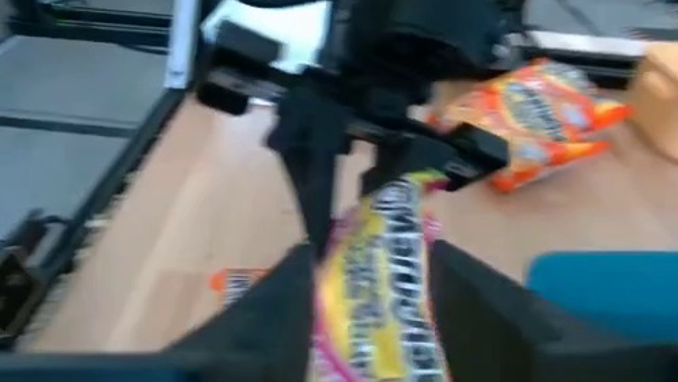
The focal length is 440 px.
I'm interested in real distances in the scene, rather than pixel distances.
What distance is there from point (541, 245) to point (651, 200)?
142mm

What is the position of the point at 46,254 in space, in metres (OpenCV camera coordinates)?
(-0.205, 0.045, 0.301)

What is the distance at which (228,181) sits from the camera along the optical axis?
391mm

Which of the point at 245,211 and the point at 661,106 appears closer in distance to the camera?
the point at 245,211

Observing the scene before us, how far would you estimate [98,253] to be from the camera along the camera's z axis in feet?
1.048

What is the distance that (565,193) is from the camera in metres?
0.412

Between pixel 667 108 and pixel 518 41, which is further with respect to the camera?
pixel 518 41

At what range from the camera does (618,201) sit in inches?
16.11

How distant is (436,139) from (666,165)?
0.349m

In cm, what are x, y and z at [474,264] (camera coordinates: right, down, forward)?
(2.8, 1.5, 9.1)

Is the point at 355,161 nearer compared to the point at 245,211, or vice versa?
the point at 245,211

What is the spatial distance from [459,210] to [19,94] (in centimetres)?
224.6

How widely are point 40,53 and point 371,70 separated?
2.653 m

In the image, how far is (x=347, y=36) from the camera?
221 mm

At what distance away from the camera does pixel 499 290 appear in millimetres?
78

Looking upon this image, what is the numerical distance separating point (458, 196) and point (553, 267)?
15.5 centimetres

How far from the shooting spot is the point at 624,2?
3.456 metres

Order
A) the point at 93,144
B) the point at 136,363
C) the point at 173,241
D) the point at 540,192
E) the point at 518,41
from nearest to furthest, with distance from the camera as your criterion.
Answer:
the point at 136,363, the point at 173,241, the point at 540,192, the point at 518,41, the point at 93,144

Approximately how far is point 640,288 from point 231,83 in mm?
265

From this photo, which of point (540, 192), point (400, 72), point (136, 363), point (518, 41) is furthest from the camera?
point (518, 41)

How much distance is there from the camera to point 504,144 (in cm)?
27.1

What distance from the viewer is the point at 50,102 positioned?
6.249ft

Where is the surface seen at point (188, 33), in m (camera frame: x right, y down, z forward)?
(-0.174, -0.181, 0.505)
